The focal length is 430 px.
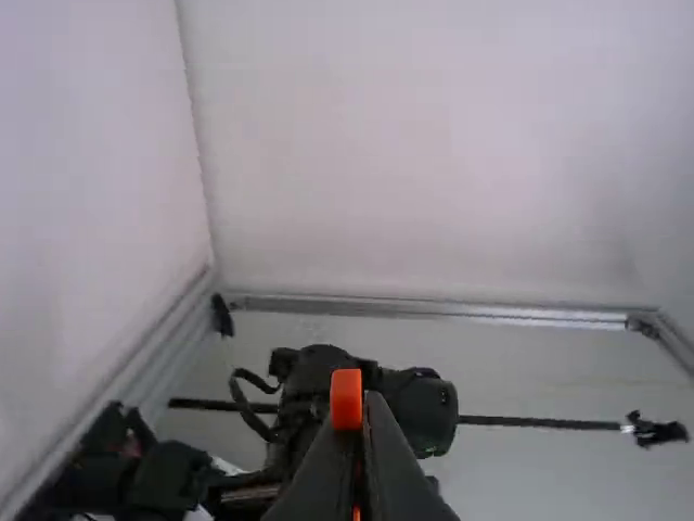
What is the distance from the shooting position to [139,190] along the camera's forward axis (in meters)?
0.666

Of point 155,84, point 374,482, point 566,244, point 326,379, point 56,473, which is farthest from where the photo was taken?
point 566,244

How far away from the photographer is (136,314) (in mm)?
671

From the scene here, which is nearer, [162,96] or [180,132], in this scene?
[162,96]

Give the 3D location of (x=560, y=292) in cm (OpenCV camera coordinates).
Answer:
(46.5, 6.3, 96.3)

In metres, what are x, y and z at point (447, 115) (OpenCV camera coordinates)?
(0.175, -0.288, 0.815)

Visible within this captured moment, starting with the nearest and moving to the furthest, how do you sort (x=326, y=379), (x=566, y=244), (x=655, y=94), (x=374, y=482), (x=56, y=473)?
(x=374, y=482)
(x=326, y=379)
(x=56, y=473)
(x=655, y=94)
(x=566, y=244)

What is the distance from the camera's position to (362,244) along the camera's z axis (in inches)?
37.19

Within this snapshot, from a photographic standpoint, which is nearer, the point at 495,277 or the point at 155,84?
the point at 155,84

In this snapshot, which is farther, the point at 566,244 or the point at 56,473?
the point at 566,244

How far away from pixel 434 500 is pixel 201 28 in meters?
0.914

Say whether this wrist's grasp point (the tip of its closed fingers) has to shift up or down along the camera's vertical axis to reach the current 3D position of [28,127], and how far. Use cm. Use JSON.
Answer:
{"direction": "up", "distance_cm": 18.4}

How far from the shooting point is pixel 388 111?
81.9 cm

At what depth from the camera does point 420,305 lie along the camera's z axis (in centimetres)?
96.3

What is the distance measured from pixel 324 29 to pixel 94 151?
44.9 centimetres

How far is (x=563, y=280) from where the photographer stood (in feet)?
3.119

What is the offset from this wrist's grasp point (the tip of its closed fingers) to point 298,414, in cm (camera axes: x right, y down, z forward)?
(-3.8, 6.3, 18.2)

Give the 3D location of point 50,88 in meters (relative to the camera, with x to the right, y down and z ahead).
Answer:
(-0.355, -0.204, 0.486)

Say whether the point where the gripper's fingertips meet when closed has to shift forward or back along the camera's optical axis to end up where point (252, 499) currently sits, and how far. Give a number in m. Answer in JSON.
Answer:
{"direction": "forward", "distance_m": 0.147}

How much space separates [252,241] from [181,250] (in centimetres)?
17.3

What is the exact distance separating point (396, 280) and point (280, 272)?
0.269 metres

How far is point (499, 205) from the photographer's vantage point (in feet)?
2.906

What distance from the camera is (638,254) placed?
0.910 metres

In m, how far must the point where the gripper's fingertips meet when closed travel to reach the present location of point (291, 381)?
0.215

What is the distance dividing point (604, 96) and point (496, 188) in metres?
0.252

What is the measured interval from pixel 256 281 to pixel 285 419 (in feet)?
2.448

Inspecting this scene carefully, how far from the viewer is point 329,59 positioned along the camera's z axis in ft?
2.579
